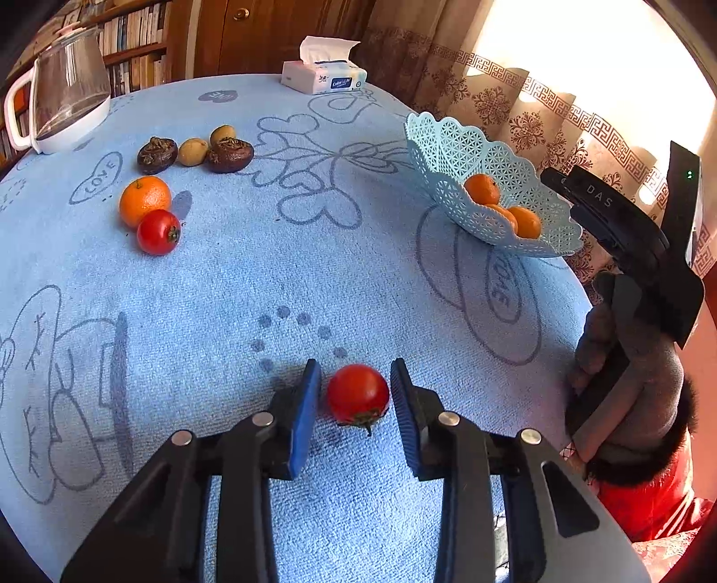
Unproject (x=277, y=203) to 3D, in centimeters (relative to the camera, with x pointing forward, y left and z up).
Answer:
(19.0, 5.7, 6.8)

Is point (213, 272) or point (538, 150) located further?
point (538, 150)

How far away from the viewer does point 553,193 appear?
0.839ft

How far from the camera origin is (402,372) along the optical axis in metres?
0.104

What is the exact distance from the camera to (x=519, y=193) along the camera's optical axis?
284 mm

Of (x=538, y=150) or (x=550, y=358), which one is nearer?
(x=550, y=358)

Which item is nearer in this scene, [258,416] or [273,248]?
[258,416]

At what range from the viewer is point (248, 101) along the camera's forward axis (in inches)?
11.53

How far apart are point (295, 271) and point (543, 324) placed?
0.638 feet

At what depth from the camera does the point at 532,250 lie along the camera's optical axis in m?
0.178

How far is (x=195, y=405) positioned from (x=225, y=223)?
0.395ft

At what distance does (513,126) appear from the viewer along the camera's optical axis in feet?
1.681

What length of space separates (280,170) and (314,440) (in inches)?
8.10

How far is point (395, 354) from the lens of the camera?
14.4 centimetres

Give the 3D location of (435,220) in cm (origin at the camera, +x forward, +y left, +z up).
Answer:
(22.6, -7.0, 6.5)

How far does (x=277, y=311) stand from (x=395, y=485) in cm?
10.6

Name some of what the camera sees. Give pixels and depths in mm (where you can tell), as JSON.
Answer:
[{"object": "blue tablecloth", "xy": [314, 269], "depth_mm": 165}, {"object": "light blue lattice basket", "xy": [453, 153], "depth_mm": 290}, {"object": "tissue box", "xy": [324, 72], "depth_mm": 330}, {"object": "red tomato", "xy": [357, 395], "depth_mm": 102}, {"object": "glass kettle", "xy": [67, 90]}]

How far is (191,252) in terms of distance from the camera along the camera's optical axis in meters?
0.148
